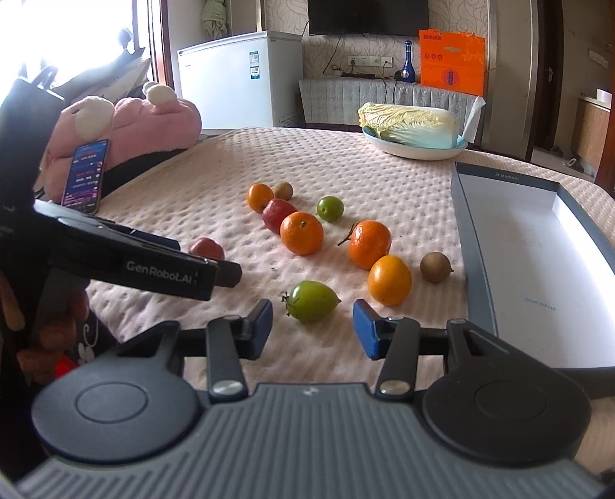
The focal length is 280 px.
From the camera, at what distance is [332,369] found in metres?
0.157

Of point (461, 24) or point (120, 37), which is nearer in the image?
point (120, 37)

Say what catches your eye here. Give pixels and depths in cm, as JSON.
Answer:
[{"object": "dried calyx", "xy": [288, 299], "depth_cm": 18.6}]

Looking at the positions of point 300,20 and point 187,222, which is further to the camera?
point 300,20

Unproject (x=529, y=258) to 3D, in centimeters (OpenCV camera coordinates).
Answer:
(21.5, 2.3, 22.2)

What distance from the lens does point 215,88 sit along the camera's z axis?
1.767m

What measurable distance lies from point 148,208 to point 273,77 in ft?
5.365

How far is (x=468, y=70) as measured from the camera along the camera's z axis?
4.186 ft

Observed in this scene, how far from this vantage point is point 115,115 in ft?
1.389

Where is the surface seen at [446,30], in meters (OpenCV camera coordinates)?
(0.967, -1.476, 1.474)

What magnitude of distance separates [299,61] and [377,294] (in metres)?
2.195

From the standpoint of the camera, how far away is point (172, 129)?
0.467 meters

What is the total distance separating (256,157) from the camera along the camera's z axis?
1.585 feet

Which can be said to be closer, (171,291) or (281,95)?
(171,291)

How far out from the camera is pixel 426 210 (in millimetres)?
312

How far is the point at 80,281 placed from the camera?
124mm

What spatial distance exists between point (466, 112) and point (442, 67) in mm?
309

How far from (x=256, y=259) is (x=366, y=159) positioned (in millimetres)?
291
